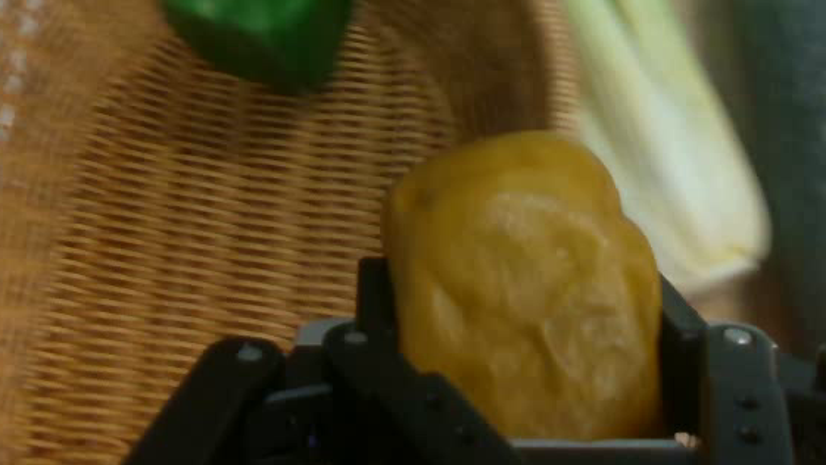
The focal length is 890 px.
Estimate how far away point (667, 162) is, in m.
0.31
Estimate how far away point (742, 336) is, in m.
0.13
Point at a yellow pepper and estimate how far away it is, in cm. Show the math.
Pixel: (527, 281)
Edges: (396, 297), (658, 279)
Apparent size = √((658 − 396)² + (297 − 279)²) = 263 px
Actual size ≈ 4.4 cm
Depth = focal length × actual size ÷ apparent size = 890 × 4.4 ÷ 263 = 14.9 cm
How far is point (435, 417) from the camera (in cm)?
10.6
